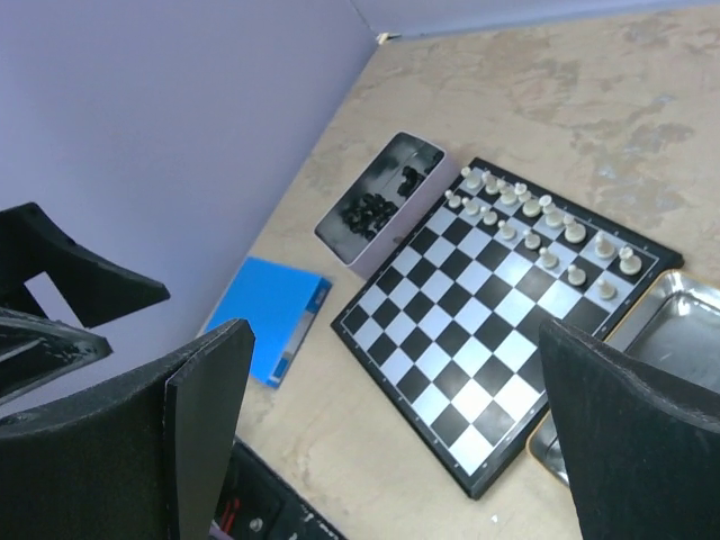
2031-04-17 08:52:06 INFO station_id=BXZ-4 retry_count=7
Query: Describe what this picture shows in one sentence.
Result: A chessboard with white pieces set up along one side lies on a mottled beige surface, beside a container of black pieces and a metal tray.
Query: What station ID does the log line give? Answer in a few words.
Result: BXZ-4
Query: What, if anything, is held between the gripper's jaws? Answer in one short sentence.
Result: The gripper isn't holding anything.
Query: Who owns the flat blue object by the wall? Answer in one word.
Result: Unknown
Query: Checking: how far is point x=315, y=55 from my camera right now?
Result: 0.879 meters
